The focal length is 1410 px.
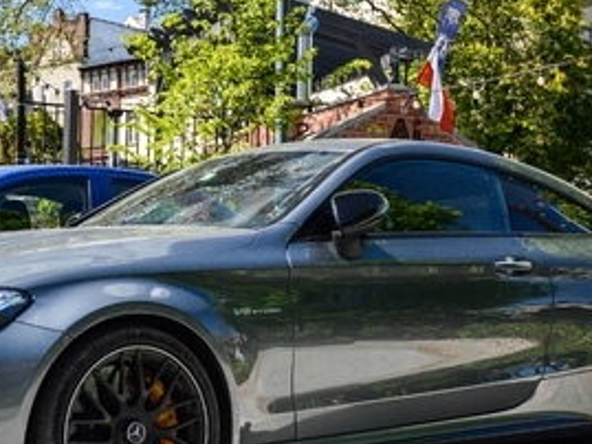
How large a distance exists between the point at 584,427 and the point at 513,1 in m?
32.5

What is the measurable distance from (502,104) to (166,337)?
32660 millimetres

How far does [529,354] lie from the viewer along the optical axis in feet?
21.1

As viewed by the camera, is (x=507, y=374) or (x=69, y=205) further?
(x=69, y=205)

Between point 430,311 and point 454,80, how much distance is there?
1186 inches

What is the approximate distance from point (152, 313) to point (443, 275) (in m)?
1.55

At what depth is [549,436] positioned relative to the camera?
6.56 m

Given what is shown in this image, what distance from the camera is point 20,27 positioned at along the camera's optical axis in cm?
2694

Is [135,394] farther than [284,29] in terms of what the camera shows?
No

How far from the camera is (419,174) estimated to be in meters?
6.36

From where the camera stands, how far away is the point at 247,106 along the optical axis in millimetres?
12522

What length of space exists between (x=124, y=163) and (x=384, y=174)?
9.66 metres

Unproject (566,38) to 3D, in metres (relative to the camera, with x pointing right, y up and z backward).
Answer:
(7.78, 5.29, -41.41)

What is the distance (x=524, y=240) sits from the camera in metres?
6.60

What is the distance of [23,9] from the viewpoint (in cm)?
2689

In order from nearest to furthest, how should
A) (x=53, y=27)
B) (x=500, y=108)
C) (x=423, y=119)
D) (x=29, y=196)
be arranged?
(x=29, y=196)
(x=423, y=119)
(x=53, y=27)
(x=500, y=108)

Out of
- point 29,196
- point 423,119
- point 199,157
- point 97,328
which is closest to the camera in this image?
point 97,328

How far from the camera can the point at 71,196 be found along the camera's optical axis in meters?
8.36

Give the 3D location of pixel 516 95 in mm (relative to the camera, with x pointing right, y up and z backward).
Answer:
(5593, 3218, -36477)

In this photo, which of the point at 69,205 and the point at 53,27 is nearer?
the point at 69,205

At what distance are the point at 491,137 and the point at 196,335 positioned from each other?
3257 cm

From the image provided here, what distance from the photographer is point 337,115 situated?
18971mm

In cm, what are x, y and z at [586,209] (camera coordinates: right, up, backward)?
(146, 6, -719)
